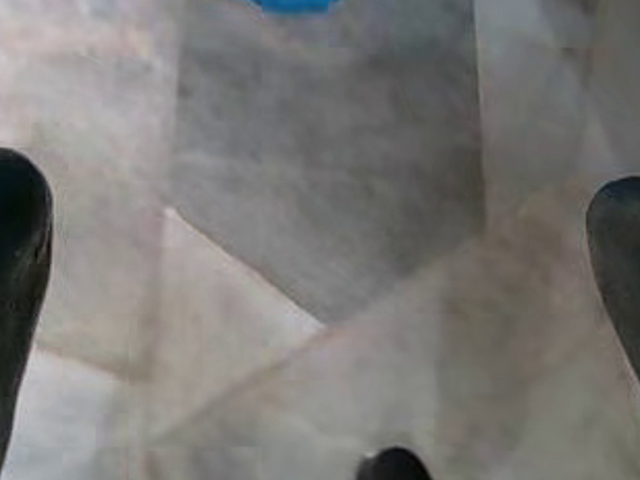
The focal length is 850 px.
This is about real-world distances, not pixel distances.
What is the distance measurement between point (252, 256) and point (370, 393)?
0.156 metres

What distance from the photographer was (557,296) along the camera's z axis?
0.841 m

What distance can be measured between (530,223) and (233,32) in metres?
0.349

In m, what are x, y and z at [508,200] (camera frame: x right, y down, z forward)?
(0.187, -0.041, 0.854)

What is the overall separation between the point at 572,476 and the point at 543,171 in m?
0.293

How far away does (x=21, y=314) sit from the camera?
8.8cm

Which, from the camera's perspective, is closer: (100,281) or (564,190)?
(100,281)

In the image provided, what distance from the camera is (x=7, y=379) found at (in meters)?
0.085

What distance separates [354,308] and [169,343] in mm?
168

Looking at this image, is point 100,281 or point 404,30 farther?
point 404,30

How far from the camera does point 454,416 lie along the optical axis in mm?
770

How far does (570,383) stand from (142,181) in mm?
436

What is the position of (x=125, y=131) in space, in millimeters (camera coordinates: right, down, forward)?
(-175, -97, 747)

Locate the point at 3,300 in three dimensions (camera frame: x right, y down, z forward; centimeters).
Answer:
(-3.1, 0.6, 8.1)

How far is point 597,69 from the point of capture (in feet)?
3.068

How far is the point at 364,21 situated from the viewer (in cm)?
85.6

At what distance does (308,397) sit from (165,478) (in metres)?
0.135

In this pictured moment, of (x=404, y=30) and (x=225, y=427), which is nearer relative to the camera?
(x=225, y=427)

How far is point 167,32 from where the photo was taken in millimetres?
785

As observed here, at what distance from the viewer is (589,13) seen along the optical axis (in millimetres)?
953

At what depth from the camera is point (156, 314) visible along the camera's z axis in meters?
0.713
